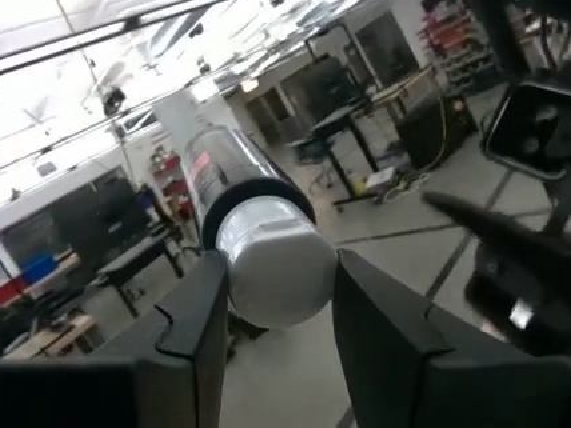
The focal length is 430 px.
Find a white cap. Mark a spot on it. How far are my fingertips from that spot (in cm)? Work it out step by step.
Where the fingertips would meet: pixel (281, 267), depth: about 11.0 cm
White cap: pixel (283, 259), depth: about 9.7 cm
Forward = object depth - fingertip depth = 9.7 - 11.0 = -1.3 cm
Right of the fingertips: about -0.1 cm
Down from the fingertips: about -0.4 cm
Total distance = sqrt(forward^2 + right^2 + down^2) = sqrt((-1.3)^2 + (-0.1)^2 + (-0.4)^2) = 1.4 cm
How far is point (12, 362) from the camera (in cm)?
3.6
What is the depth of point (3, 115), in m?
4.041
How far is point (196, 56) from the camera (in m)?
5.037
